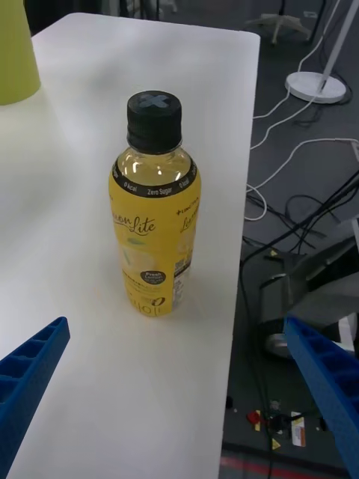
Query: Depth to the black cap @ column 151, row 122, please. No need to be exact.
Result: 0.15 metres.
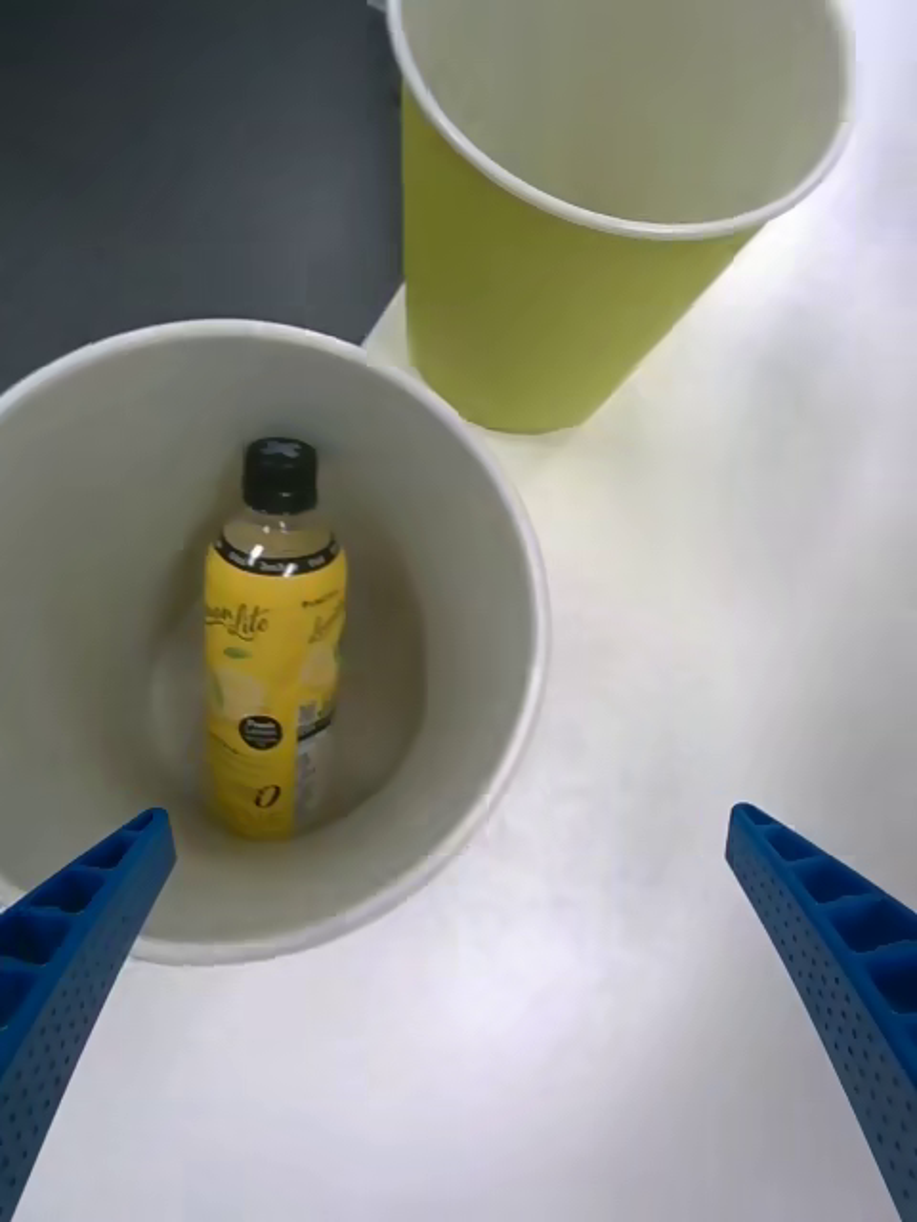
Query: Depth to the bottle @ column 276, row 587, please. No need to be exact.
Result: 0.32 metres.
